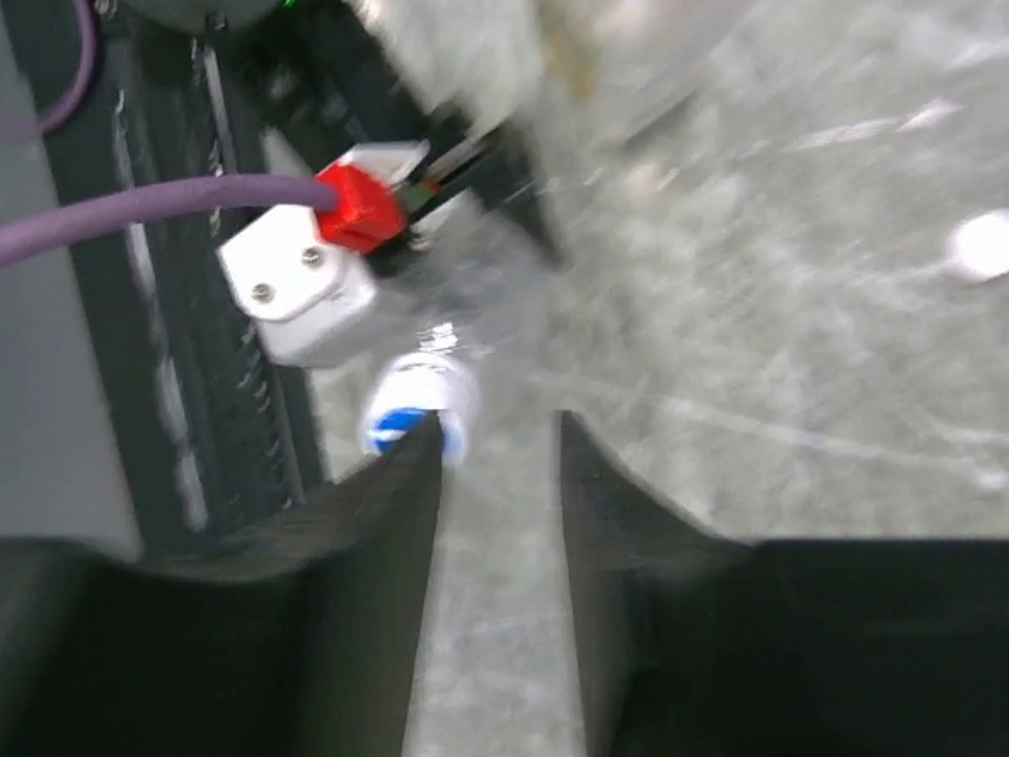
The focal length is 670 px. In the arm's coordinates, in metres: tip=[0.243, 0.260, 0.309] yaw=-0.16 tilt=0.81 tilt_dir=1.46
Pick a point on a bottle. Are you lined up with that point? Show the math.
Bottle: pixel (462, 357)
Going straight down, the gripper lands at: (543, 344)
Error right in the picture ≈ -0.018 m
Error up in the picture ≈ 0.010 m
Picture right, in the arm's axes = (cos(yaw), sin(yaw)) = (cos(-0.16), sin(-0.16)) = (0.987, -0.159)
Picture up, in the arm's axes = (-sin(yaw), cos(yaw)) = (0.159, 0.987)
Move = error right × picture right + error up × picture up = -0.018 × (0.987, -0.159) + 0.010 × (0.159, 0.987) = (-0.016, 0.013) m
Target = tip + move = (0.243, 0.260) + (-0.016, 0.013) = (0.227, 0.273) m
Distance to move = √((-0.016)² + 0.013²) = 0.021 m
Lined up (within 0.02 m)? 0.021 ≥ 0.02, so no
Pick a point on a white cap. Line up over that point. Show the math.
White cap: pixel (992, 244)
Going straight down, the gripper lands at: (543, 344)
Error right in the picture ≈ 0.272 m
Error up in the picture ≈ 0.061 m
Picture right, in the arm's axes = (cos(yaw), sin(yaw)) = (cos(-0.16), sin(-0.16)) = (0.987, -0.159)
Picture up, in the arm's axes = (-sin(yaw), cos(yaw)) = (0.159, 0.987)
Move = error right × picture right + error up × picture up = 0.272 × (0.987, -0.159) + 0.061 × (0.159, 0.987) = (0.278, 0.017) m
Target = tip + move = (0.243, 0.260) + (0.278, 0.017) = (0.521, 0.277) m
Distance to move = √(0.278² + 0.017²) = 0.279 m
Lined up before the move (within 0.02 m)? 0.279 ≥ 0.02, so no
